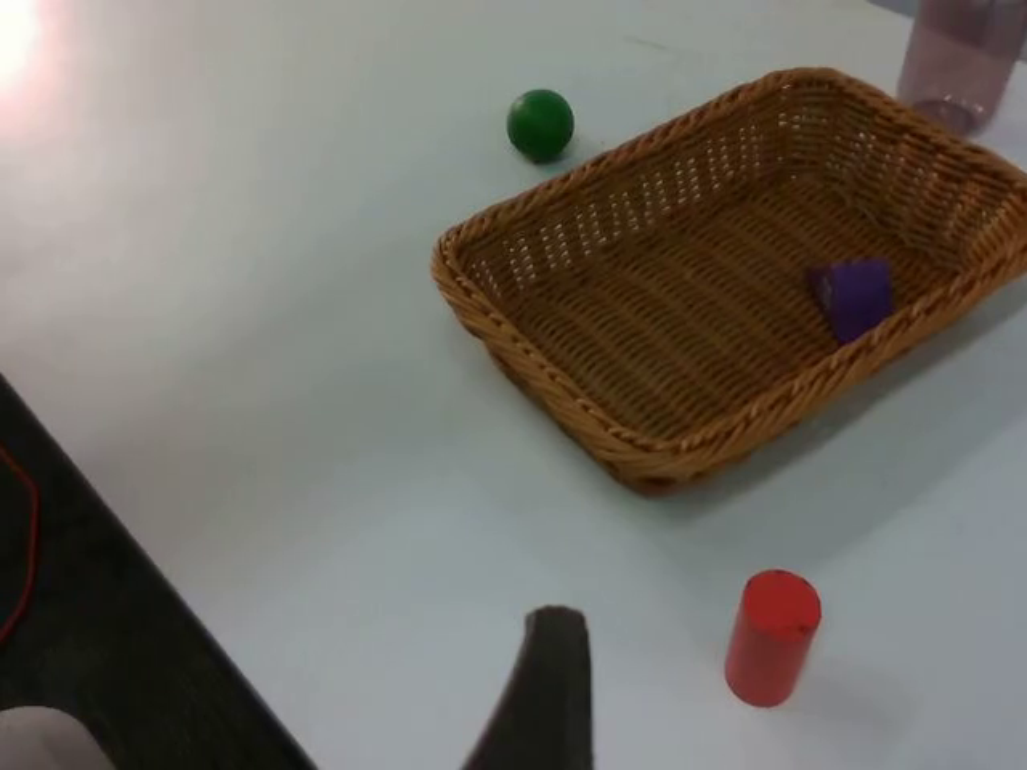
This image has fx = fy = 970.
When adding a border on one side to centre the block at pixel (854, 294), which side gets the border, left or right?
right
Of the right or left border of the picture, which does the block at pixel (854, 294) sit away from?
left
